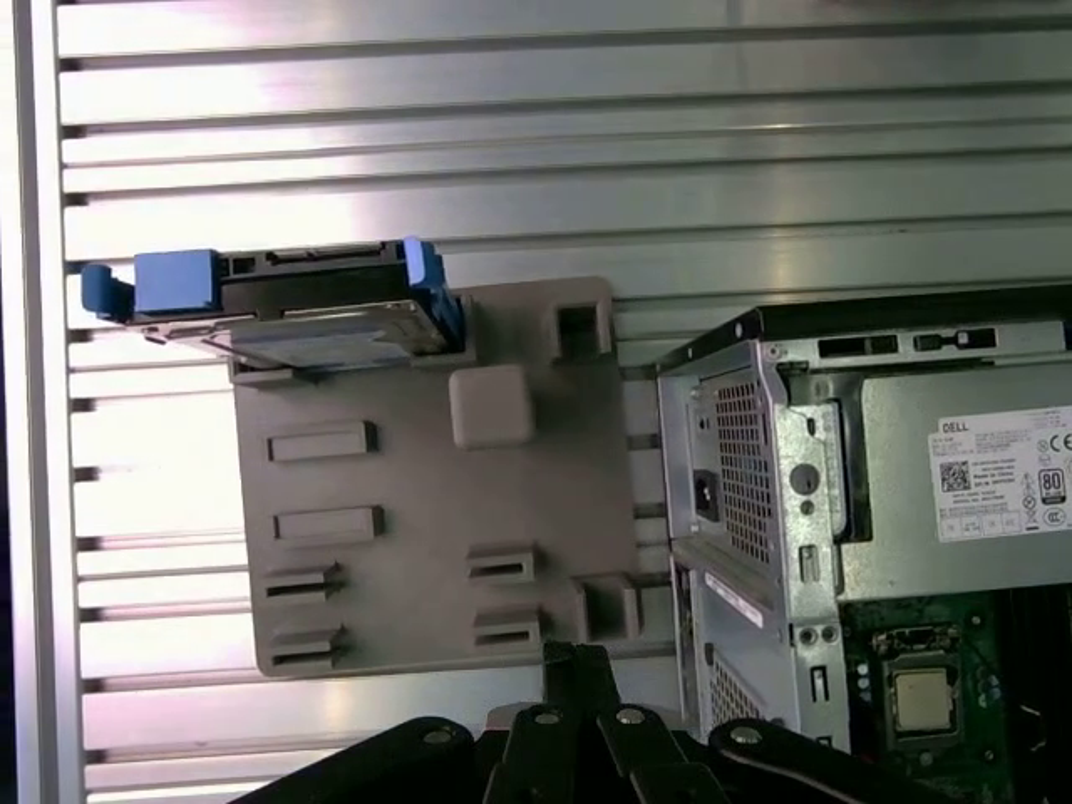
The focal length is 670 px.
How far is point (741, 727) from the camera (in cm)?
10.8
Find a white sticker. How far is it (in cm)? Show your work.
Pixel: (999, 464)
Edges: (998, 414), (1010, 534)
Span in the image = √((1010 − 998)² + (534 − 414)²) = 121 px
Actual span ≈ 4.1 cm
Depth = focal length × actual span ÷ span in the image = 670 × 4.1 ÷ 121 = 22.7 cm
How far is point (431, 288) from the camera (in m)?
0.232
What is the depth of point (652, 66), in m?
0.389
